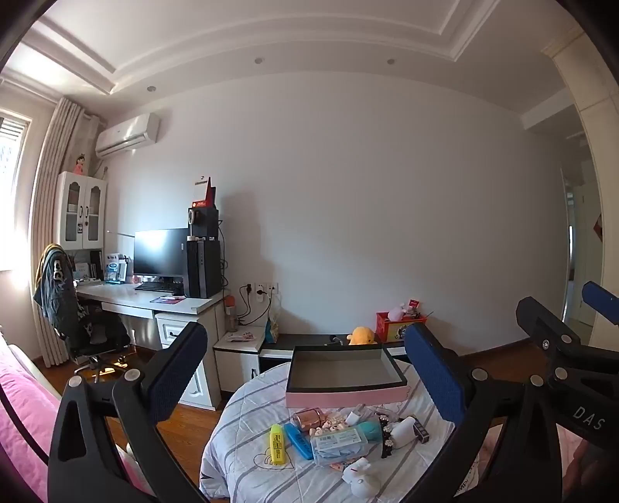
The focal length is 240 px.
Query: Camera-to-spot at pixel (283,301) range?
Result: 1.71m
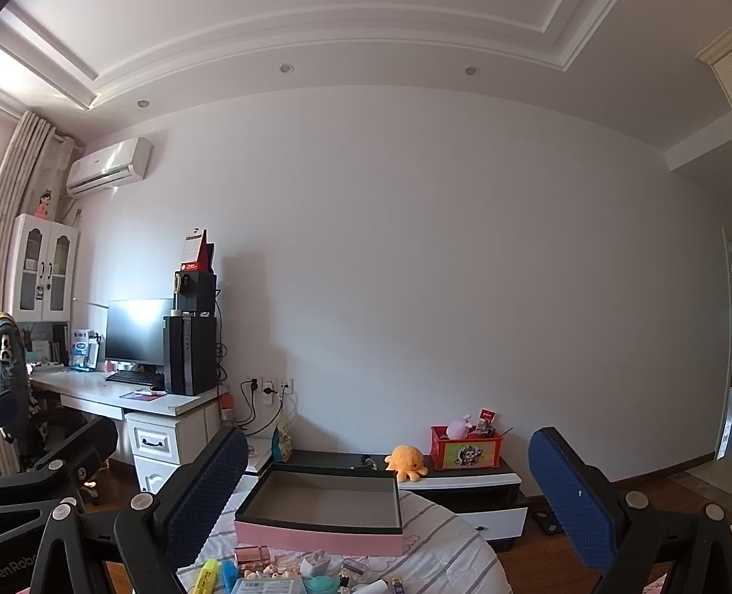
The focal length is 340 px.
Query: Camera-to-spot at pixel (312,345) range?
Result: 1.69m
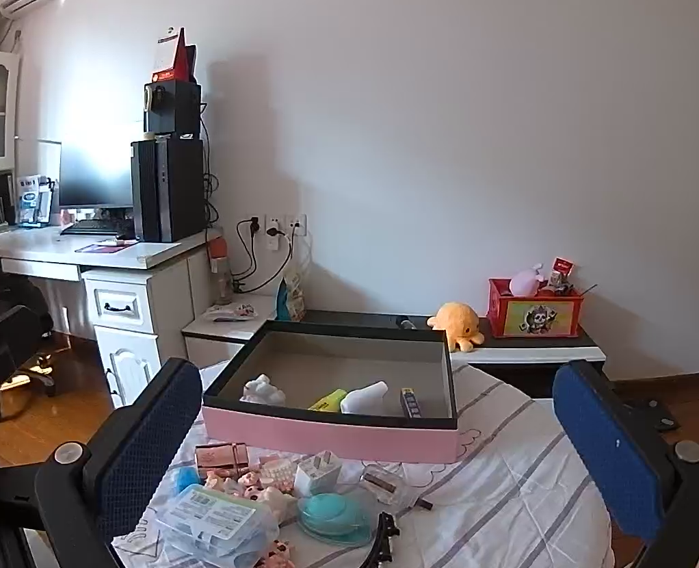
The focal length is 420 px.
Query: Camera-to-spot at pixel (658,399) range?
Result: 1.52m
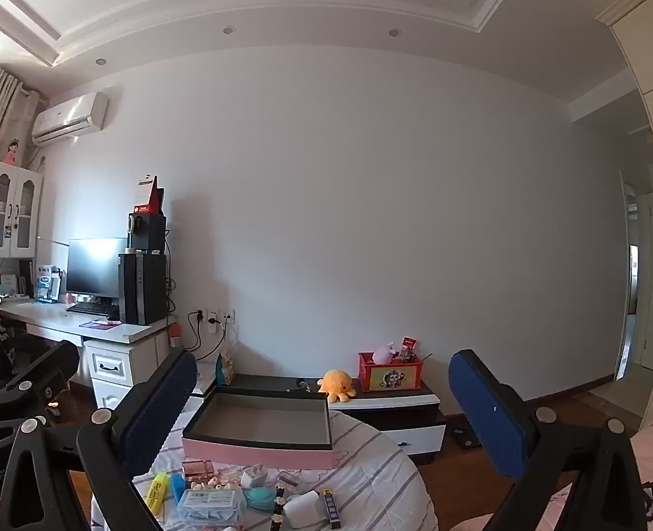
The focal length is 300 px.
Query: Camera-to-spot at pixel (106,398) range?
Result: 1.10m
